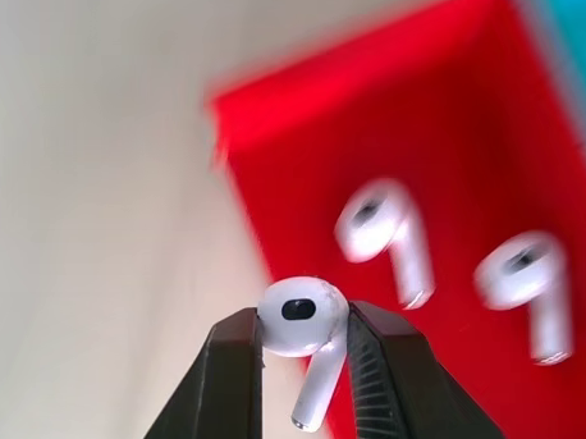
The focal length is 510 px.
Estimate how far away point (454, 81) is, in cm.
16.0
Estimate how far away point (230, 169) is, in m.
0.167
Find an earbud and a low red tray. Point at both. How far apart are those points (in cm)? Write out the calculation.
Earbud: pixel (380, 219), depth ≈ 15.2 cm
Low red tray: pixel (440, 101), depth ≈ 16.1 cm
Offset in the image plane ≈ 4.4 cm
Depth offset = 16.1 - 15.2 = 0.9 cm
Straight-line distance = sqrt(offset in the image plane^2 + depth offset^2) = sqrt(4.4^2 + 0.9^2) = 4.5 cm
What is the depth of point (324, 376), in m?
0.108
